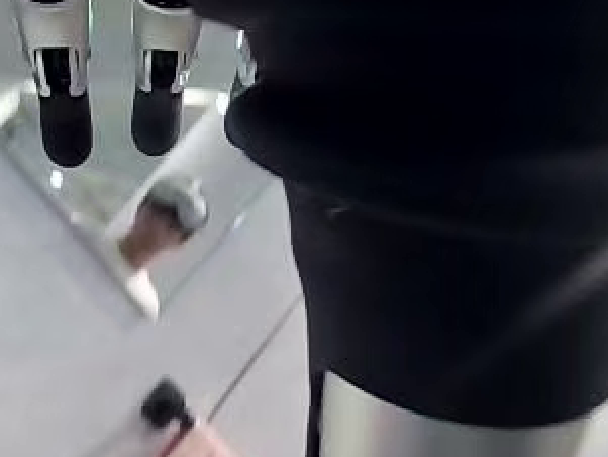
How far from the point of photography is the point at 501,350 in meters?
0.072

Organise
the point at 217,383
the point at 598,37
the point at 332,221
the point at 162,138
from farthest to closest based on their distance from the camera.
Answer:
the point at 217,383
the point at 162,138
the point at 332,221
the point at 598,37

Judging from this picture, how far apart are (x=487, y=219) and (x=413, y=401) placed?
0.103 feet

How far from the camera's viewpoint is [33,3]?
132mm

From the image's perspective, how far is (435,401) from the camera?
0.266ft

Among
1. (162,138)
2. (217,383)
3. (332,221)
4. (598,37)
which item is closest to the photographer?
(598,37)

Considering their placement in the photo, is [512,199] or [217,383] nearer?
[512,199]

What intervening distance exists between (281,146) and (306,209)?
0.012 m

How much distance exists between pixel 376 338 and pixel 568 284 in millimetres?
24

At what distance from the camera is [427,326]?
75 millimetres

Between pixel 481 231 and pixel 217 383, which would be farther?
pixel 217 383

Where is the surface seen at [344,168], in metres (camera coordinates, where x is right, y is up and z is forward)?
(0.004, 0.006, 0.061)

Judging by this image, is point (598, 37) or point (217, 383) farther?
point (217, 383)

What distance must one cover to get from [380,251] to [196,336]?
2.401 ft

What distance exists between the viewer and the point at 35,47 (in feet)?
0.497

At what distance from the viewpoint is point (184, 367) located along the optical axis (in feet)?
2.506

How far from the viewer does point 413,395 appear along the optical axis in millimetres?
82

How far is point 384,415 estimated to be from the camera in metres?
0.086

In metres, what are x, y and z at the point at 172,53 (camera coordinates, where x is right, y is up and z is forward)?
(-0.031, 0.041, 0.141)

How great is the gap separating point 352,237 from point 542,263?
0.061ft

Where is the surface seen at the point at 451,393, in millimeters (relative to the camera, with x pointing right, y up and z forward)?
(17, -20, 79)

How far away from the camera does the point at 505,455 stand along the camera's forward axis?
3.18 inches
